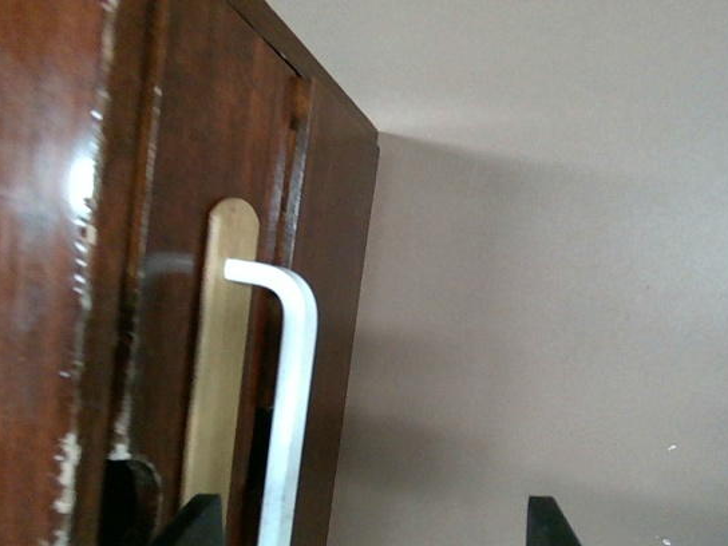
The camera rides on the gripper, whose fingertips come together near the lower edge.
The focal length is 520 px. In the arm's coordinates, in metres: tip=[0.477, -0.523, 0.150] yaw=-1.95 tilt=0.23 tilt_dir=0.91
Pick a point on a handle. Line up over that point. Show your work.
Handle: at (285, 443)
Spot straight below the gripper: (449, 420)
Offset right in the picture ≈ -0.033 m
Offset up in the picture ≈ 0.023 m, after correcting for the viewing angle (in raw pixels, the point is below the landing spot)
Picture right, in the arm's axes = (cos(yaw), sin(yaw)) = (cos(-1.95), sin(-1.95)) = (-0.370, -0.929)
Picture up, in the arm's axes = (-sin(yaw), cos(yaw)) = (0.929, -0.370)
Move = offset right × picture right + offset up × picture up = -0.033 × (-0.370, -0.929) + 0.023 × (0.929, -0.370) = (0.034, 0.022) m
Target = tip + move = (0.477, -0.523) + (0.034, 0.022) = (0.511, -0.501) m
Length of the move = √(0.034² + 0.022²) = 0.040 m
Already lined up (within 0.02 m)? 0.040 ≥ 0.02, so no
